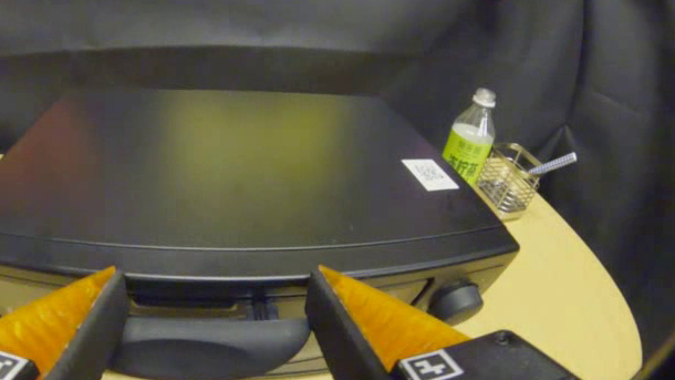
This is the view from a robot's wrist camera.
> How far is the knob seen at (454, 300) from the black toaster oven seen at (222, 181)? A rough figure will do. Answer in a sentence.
My estimate is 15 cm.
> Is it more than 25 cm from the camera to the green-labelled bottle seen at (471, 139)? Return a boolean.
true
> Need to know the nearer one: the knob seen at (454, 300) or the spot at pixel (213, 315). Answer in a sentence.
The spot at pixel (213, 315) is the nearer one.
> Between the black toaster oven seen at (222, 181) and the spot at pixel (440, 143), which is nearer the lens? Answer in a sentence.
The black toaster oven seen at (222, 181) is closer.
